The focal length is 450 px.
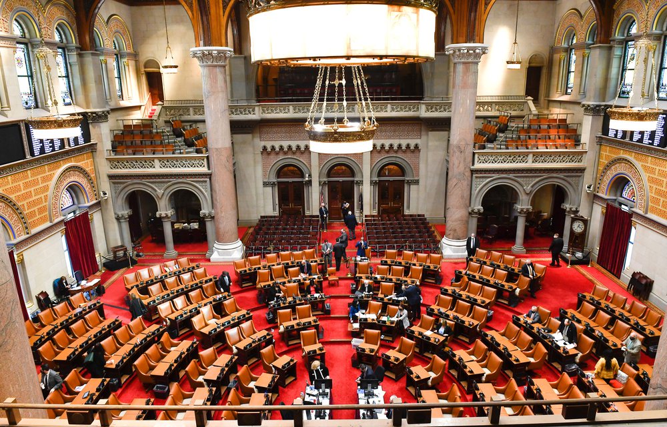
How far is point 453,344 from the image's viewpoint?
12.3 m

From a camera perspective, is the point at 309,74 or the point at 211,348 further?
the point at 309,74

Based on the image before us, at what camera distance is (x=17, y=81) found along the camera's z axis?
1310 cm

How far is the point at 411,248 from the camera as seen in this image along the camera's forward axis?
17.7m

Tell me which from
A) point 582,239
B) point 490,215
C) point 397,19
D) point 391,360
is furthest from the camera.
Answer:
point 490,215

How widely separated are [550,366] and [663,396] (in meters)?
7.63

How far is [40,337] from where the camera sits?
11.3m

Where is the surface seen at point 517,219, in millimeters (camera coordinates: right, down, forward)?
(7506, 258, 18125)

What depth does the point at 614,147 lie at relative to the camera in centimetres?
1591

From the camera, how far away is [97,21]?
1762cm

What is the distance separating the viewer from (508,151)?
16.9 metres

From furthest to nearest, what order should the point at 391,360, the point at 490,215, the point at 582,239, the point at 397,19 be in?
the point at 490,215 → the point at 582,239 → the point at 391,360 → the point at 397,19

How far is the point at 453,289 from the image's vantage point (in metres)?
13.7

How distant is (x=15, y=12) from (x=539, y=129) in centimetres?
1862

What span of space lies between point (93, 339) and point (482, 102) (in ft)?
59.5

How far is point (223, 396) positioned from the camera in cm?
1030

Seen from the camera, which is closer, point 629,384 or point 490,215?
point 629,384

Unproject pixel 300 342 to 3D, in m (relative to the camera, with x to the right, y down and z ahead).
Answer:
(-0.92, 3.59, 12.38)

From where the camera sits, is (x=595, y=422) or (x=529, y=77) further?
(x=529, y=77)

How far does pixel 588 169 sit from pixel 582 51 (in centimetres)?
535

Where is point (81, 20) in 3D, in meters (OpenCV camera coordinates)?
(-9.06, -6.94, 16.02)

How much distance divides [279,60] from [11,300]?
16.1 feet

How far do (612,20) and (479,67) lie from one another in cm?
609
